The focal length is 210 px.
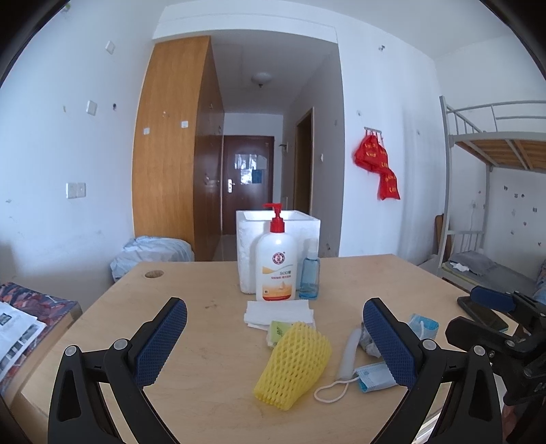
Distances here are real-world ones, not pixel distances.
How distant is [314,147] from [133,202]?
6.730 ft

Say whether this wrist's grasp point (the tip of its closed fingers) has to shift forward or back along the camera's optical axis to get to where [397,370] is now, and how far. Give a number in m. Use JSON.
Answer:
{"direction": "back", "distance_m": 0.066}

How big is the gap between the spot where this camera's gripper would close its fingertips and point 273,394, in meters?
0.136

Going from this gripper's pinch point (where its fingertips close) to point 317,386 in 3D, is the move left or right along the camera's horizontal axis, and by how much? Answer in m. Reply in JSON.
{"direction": "right", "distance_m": 0.054}

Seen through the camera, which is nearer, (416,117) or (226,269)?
(226,269)

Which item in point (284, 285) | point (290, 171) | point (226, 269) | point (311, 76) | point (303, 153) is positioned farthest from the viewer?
point (290, 171)

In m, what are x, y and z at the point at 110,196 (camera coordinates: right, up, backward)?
(-1.191, 0.301, -1.169)

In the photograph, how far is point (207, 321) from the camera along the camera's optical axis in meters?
0.342

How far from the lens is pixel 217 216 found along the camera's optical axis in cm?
346.6

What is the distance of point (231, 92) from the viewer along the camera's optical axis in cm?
273.5

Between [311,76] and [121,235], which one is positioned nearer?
[121,235]

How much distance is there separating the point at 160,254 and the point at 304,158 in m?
2.467

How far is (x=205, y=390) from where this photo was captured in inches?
7.69

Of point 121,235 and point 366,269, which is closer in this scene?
point 366,269

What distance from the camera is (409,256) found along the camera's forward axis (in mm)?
2004

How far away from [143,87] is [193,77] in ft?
1.634

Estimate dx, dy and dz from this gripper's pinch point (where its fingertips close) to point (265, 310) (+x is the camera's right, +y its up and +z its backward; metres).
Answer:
(-0.015, -0.096, -0.234)

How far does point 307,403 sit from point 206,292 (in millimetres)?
333

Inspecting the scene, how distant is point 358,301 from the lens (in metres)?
0.417

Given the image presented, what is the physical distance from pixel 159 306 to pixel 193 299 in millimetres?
78

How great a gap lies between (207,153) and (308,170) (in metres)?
1.530

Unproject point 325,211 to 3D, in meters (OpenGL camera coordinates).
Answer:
(0.529, 0.272, -2.102)

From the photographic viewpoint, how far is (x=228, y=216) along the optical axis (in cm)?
417.1

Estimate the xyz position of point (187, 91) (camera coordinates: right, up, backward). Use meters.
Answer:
(-0.754, 1.270, -1.382)

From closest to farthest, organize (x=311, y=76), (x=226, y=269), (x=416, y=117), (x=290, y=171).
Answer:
(x=226, y=269) < (x=416, y=117) < (x=311, y=76) < (x=290, y=171)

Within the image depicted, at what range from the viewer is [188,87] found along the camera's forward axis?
137.2cm

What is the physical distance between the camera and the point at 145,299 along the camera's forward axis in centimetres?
38.8
